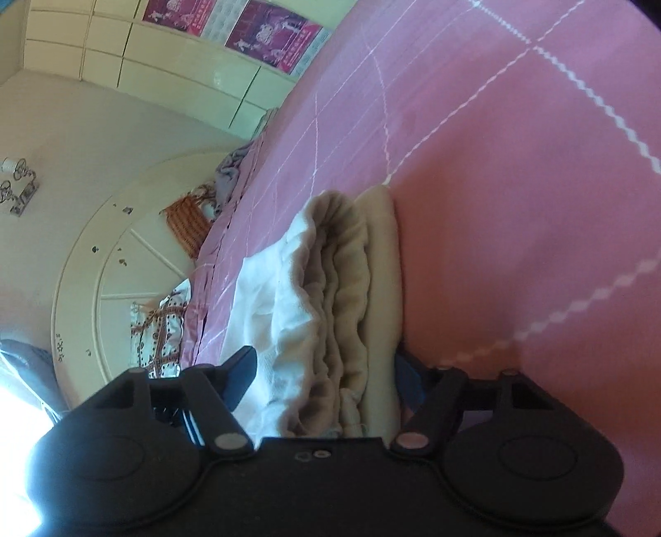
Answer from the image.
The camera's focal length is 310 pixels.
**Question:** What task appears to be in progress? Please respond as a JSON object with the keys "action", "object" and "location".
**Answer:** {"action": "grasping or placing", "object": "folded beige cloth item", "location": "bed"}

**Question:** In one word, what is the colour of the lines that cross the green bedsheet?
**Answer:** White, although the bedsheet is pink rather than green.

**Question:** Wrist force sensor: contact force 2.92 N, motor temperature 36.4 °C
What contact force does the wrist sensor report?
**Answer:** 2.92 N

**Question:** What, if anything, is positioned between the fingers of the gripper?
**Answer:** A folded piece of beige fabric is positioned between the gripper's fingers.

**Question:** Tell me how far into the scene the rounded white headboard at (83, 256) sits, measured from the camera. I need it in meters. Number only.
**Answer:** 1.074

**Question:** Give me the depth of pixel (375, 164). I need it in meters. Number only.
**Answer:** 0.265

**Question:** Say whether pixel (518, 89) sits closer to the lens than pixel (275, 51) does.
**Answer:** yep

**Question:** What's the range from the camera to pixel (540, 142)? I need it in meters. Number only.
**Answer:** 0.110

